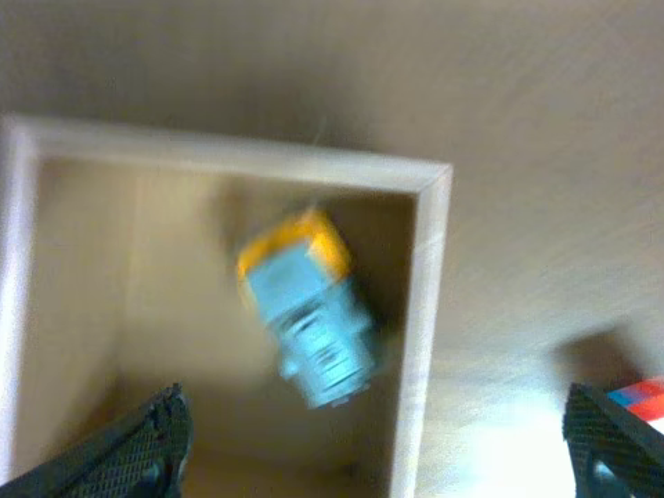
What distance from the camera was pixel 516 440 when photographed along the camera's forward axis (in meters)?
0.28

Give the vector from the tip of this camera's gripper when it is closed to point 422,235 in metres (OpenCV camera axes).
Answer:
(0.031, -0.040, 0.092)

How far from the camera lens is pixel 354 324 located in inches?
8.82

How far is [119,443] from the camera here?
7.3 centimetres

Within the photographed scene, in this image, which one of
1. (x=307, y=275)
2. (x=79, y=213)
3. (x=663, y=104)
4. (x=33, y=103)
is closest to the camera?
(x=307, y=275)

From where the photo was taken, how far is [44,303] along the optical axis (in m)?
0.23

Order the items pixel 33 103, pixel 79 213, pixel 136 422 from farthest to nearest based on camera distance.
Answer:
pixel 33 103 > pixel 79 213 > pixel 136 422

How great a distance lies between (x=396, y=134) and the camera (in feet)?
0.95

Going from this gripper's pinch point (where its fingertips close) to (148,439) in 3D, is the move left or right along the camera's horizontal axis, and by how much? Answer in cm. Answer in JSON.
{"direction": "left", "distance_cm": 4.0}

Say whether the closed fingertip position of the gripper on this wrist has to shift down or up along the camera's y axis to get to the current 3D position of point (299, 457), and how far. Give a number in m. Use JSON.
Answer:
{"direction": "down", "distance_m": 0.101}

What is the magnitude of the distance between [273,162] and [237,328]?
139 millimetres

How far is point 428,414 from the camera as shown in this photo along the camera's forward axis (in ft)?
0.95

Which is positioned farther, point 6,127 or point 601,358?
point 6,127

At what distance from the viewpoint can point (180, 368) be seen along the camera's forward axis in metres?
0.30

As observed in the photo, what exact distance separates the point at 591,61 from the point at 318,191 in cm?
19.6

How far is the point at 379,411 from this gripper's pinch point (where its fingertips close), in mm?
208

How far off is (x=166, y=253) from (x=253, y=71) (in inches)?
5.18

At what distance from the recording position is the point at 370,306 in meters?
0.29

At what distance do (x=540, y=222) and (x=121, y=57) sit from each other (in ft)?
0.97

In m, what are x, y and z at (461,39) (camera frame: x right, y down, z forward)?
(0.084, -0.136, 0.284)

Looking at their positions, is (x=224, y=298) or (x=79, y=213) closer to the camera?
(x=79, y=213)

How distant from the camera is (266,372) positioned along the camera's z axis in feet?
0.97

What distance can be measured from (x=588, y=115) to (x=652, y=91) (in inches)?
1.74

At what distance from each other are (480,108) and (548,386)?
0.612 ft

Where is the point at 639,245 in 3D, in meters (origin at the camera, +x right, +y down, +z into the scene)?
(0.200, -0.002, 0.275)

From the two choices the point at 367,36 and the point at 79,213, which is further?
the point at 367,36

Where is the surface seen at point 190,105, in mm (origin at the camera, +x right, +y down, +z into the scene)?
(-92, -93, 300)
